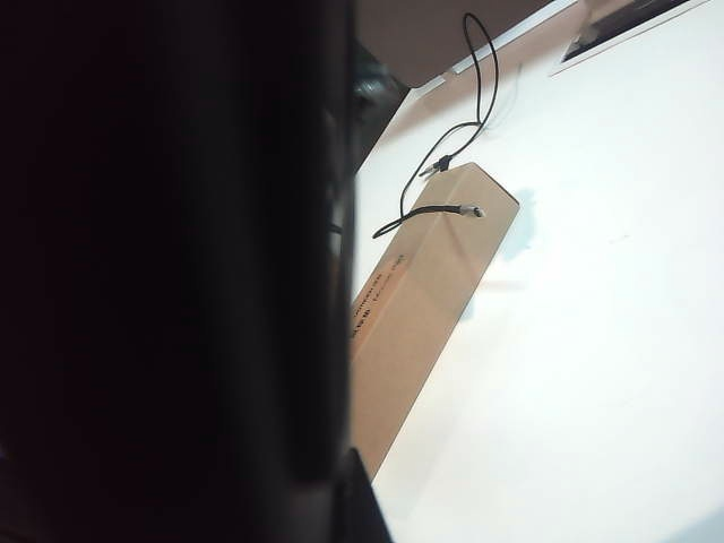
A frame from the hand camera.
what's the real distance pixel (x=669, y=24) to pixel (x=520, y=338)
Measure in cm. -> I'd say 33.5 cm.
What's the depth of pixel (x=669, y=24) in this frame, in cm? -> 47.0 cm from the camera.
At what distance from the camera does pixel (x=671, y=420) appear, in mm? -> Its depth is about 251 mm.
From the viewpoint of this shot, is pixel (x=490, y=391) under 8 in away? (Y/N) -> N
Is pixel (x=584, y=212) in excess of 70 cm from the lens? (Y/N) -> N
